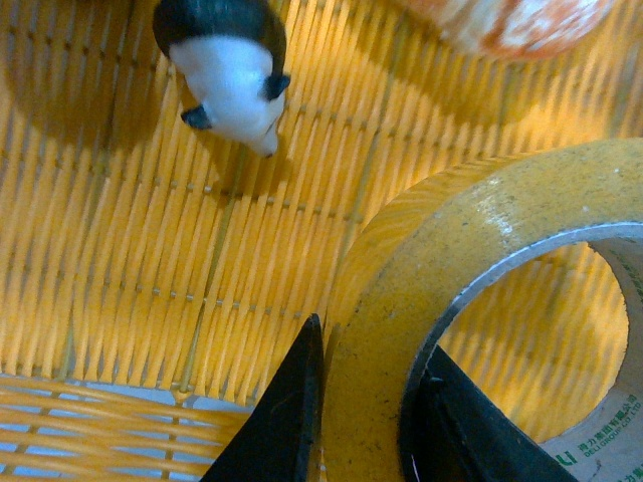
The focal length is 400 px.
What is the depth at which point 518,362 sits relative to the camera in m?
0.16

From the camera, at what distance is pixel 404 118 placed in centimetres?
14.6

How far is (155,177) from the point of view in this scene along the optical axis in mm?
141

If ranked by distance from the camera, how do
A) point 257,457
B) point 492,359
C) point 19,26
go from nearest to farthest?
point 257,457 → point 19,26 → point 492,359

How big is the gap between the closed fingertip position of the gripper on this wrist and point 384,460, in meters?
0.03

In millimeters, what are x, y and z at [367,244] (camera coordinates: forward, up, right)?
(99, 0, 11)

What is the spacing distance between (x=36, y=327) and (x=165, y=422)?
5.6 centimetres

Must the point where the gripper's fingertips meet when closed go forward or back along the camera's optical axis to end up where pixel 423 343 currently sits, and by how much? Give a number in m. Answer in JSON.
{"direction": "back", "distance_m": 0.028}

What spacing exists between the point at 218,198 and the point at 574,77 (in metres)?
0.14

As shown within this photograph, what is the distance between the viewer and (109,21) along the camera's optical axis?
132mm

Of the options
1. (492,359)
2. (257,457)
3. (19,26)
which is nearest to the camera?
(257,457)

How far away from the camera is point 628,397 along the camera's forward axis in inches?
4.68

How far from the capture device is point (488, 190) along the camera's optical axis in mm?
71

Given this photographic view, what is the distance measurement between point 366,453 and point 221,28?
3.88 inches

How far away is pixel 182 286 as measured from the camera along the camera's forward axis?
143mm

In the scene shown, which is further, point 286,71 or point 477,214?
point 286,71

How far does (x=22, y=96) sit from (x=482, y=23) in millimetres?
147

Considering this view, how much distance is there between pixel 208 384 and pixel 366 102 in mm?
118

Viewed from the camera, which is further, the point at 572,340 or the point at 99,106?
the point at 572,340

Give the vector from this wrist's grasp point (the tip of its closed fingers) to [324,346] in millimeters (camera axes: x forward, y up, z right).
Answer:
(-14, -1, -8)

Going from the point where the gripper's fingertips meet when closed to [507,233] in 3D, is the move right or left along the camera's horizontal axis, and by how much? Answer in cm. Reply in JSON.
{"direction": "right", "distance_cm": 2.4}

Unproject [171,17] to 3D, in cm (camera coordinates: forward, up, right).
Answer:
(9.6, 5.5, -3.6)

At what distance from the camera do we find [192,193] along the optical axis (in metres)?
0.14

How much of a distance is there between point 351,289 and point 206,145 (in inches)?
3.35

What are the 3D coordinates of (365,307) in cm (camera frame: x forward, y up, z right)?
(7.3, -1.1, 0.8)

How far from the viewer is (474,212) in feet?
0.23
